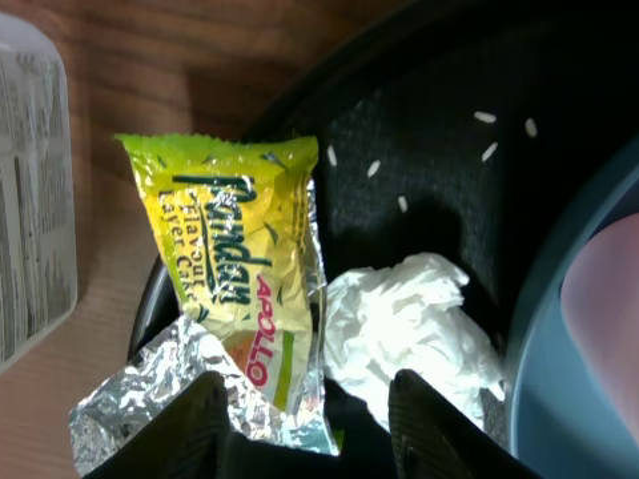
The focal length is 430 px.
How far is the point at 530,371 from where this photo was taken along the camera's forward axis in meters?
0.157

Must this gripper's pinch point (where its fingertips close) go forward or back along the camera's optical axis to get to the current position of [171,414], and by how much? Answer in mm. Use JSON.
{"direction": "back", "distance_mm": 24}

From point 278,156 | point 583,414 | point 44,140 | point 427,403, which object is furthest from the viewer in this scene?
point 583,414

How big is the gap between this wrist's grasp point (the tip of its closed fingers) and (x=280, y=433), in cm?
7.1

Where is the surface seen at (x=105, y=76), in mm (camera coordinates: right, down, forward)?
(-74, -57, 148)

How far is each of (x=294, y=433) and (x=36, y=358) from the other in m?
0.119

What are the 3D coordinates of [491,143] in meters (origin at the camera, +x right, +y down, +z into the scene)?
(0.057, -0.032, 0.144)

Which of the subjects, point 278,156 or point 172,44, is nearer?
point 278,156

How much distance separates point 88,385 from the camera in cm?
18.6

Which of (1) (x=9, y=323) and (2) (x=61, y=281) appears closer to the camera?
(1) (x=9, y=323)

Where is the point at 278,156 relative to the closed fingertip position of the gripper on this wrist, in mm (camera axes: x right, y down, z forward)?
(-7, -55, 16)

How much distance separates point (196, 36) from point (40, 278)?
96 millimetres

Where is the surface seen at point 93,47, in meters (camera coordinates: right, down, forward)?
(-0.077, -0.066, 0.145)

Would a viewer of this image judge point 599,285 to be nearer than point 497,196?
Yes

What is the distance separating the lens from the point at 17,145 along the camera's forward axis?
0.122m

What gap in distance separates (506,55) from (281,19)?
0.237 ft

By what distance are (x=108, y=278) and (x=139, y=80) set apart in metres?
0.077

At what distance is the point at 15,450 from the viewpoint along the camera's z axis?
0.651 feet

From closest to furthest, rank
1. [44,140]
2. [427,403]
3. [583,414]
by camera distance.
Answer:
[427,403]
[44,140]
[583,414]

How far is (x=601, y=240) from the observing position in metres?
0.139

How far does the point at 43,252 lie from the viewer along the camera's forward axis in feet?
0.457

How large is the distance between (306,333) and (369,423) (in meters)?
0.078

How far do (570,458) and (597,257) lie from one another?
8.5 cm

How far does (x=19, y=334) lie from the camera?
0.132 m

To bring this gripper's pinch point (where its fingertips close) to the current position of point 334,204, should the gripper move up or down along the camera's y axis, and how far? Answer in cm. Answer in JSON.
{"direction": "up", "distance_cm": 4.6}

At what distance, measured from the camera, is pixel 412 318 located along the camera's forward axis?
0.135 meters

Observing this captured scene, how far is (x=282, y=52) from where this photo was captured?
0.469 feet
